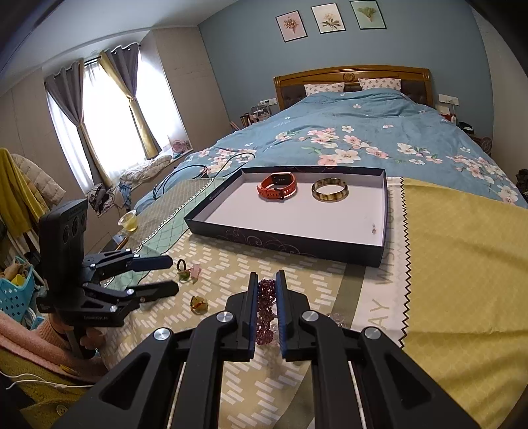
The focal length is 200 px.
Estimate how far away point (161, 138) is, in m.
2.321
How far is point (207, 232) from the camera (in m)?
0.312
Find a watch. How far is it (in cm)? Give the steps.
Position in the image: (268, 189)
Edge pixels: (256, 187), (296, 185)
Size in the image = √((296 − 256)² + (187 − 185)²) = 40 px
True size ≈ 7.4 cm
Distance = focal length × true size ÷ size in the image = 200 × 7.4 ÷ 40 = 37.0 cm
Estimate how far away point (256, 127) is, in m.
1.349
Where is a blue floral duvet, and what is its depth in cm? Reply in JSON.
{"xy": [376, 127], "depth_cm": 86.0}
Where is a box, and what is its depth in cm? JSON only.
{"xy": [347, 230], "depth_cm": 25.1}
